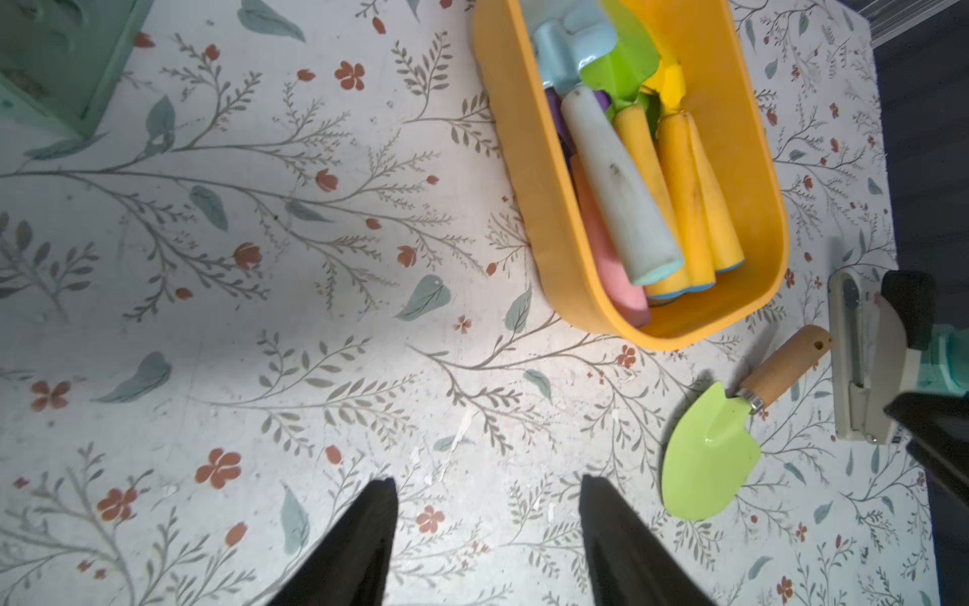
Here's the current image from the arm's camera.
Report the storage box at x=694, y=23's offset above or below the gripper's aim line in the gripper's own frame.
Up: 0.142 meters.

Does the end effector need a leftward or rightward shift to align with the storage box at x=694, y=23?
right

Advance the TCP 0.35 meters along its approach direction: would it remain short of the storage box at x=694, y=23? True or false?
False.

